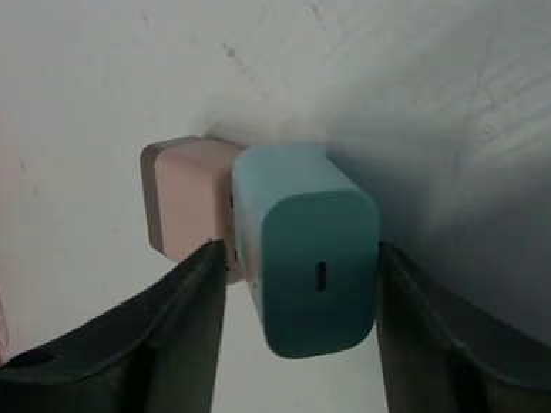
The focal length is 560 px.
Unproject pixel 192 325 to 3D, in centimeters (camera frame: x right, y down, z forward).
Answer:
(-1.6, 2.3, 11.1)

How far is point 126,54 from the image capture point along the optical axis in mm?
244

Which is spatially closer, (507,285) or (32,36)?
(507,285)

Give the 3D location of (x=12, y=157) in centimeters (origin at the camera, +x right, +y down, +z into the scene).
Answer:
(-19.9, -3.7, 43.0)

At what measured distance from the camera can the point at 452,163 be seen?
129 mm

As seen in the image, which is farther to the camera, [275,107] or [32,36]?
[32,36]

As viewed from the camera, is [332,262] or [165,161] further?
[165,161]

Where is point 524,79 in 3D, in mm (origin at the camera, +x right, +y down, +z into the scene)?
(51, -26, 111)

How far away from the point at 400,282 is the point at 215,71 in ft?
0.372

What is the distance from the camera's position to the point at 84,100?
0.293 m

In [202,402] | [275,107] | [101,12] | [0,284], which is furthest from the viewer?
[0,284]

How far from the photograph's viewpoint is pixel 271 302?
13.2 cm

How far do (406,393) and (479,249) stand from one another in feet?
0.148

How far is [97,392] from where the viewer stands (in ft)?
0.208

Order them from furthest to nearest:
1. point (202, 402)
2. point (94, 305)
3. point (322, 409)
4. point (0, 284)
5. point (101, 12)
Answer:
point (0, 284)
point (94, 305)
point (101, 12)
point (322, 409)
point (202, 402)

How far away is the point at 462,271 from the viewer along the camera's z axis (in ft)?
0.444

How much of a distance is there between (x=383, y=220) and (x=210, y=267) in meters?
0.050

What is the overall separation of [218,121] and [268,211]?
3.37 inches

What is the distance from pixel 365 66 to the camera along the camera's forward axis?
0.142 meters

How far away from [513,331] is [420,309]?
0.015 meters

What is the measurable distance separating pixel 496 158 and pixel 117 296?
0.258 m

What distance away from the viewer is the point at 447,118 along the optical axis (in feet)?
0.417

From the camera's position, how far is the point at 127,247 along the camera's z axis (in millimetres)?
298
